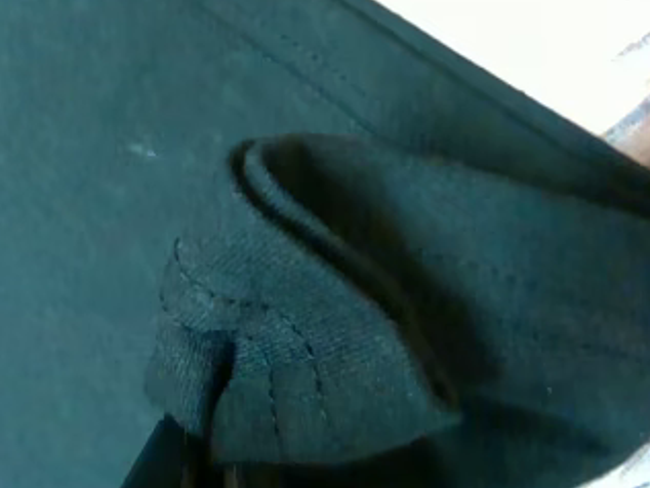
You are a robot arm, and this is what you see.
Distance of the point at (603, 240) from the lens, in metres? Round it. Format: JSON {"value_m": 0.12}
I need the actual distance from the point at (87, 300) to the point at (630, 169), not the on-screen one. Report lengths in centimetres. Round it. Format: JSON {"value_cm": 13}
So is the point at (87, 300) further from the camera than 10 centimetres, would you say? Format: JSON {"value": true}
